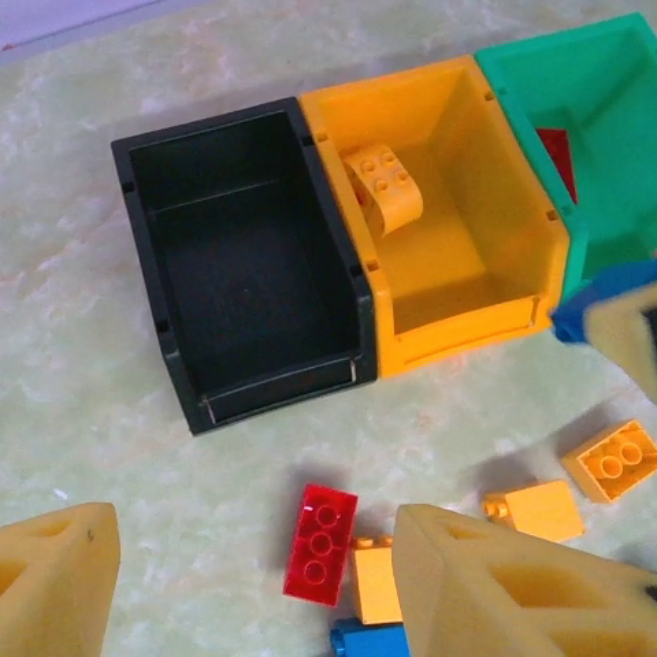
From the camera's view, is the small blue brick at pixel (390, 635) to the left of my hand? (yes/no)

No.

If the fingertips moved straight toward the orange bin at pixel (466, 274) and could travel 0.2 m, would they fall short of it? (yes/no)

Yes.

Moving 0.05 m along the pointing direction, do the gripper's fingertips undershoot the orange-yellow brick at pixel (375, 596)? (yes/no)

Yes.

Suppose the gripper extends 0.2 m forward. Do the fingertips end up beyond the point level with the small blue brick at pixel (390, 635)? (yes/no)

Yes.

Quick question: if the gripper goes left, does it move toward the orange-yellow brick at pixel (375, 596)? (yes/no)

No.

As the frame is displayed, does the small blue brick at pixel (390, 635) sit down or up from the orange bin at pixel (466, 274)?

down

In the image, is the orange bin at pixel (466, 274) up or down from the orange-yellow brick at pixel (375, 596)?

up

